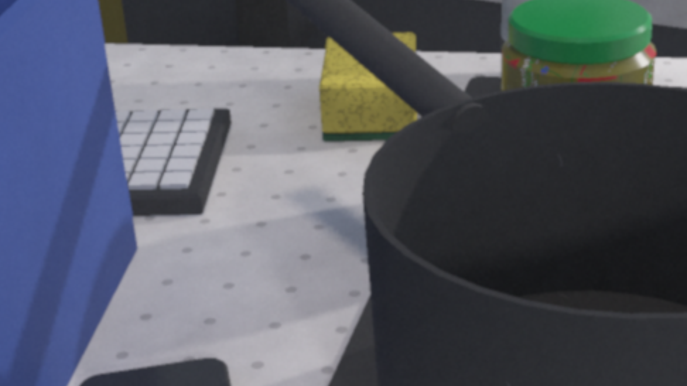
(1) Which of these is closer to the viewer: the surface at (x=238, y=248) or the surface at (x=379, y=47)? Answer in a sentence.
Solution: The surface at (x=379, y=47) is closest.
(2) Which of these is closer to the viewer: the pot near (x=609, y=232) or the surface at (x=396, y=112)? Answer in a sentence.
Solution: The pot near (x=609, y=232) is closest.
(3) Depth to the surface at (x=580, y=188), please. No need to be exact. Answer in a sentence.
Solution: I'd say 574mm.
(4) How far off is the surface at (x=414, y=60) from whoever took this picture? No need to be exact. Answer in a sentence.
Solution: It's roughly 570mm from the lens.
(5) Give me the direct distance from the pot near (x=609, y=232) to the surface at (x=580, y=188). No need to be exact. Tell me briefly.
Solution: Looks like 28mm.
